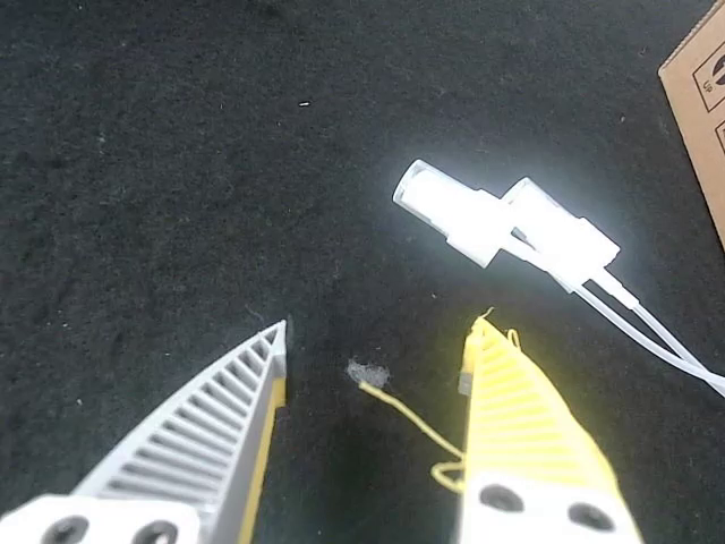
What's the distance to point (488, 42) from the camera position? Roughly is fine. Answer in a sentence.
Point (488, 42) lies at roughly 9 in from the camera.
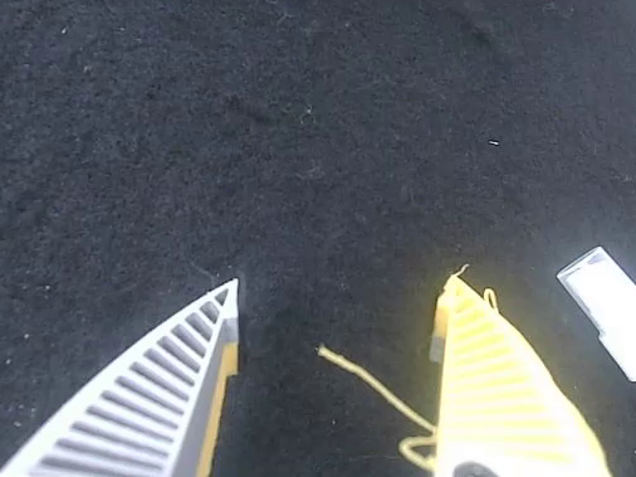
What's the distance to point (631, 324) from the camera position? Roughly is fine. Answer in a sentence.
Point (631, 324) lies at roughly 8 in from the camera.
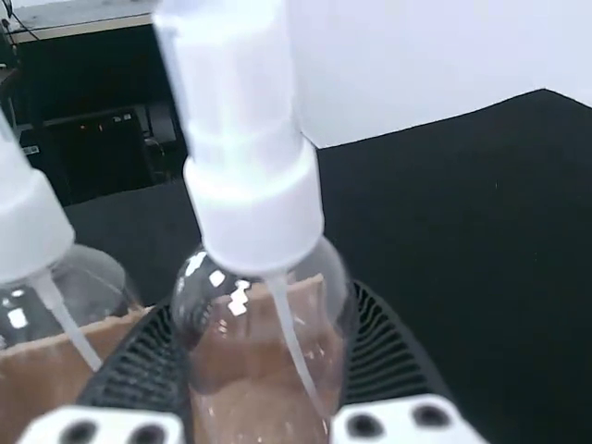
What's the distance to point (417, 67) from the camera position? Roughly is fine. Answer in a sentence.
Point (417, 67) lies at roughly 23 in from the camera.
